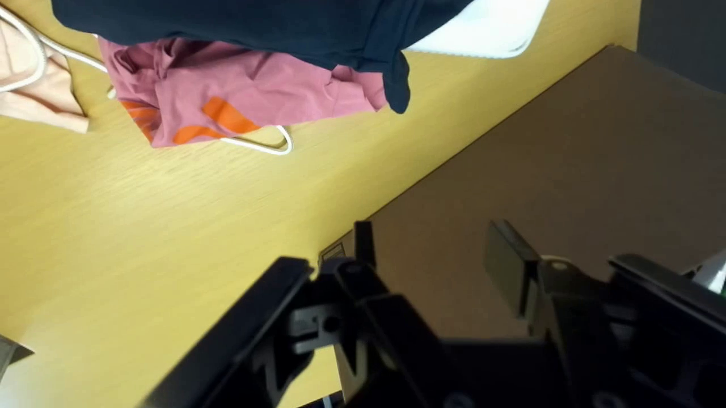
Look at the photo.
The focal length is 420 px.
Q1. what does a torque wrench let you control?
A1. how tightly a fastener is turned

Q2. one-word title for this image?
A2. Laundry

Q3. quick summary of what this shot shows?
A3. A black gripper hangs over a light wood-look surface with folded cloth, a white cord and a big brown flat-sided object.

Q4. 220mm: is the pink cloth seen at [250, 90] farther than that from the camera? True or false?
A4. True.

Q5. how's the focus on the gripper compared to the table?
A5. gripper is blurrier and very dark

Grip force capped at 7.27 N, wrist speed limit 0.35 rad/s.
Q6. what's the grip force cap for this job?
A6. The grip force is capped at 7.27 N.

